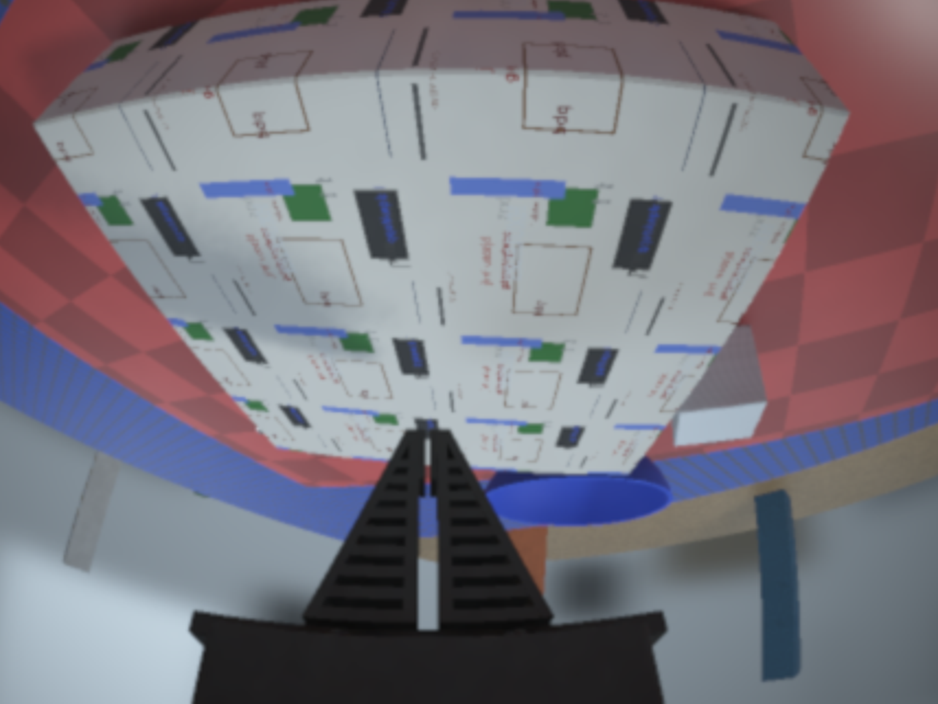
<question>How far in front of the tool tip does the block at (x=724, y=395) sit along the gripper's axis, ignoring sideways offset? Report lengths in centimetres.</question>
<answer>3.0 cm in the pointing direction.</answer>
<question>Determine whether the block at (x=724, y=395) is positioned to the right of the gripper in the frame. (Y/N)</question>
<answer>Y</answer>
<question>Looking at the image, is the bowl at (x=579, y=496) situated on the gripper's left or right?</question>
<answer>Pretty sure it's right.</answer>
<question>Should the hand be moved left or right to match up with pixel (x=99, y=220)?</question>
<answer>Going by the photo, left.</answer>
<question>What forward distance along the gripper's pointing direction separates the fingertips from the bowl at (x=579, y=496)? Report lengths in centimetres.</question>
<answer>Looks like 10.9 cm.</answer>
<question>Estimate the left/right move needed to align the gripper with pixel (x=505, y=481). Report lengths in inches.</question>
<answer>It's 1.7 in to the right.</answer>
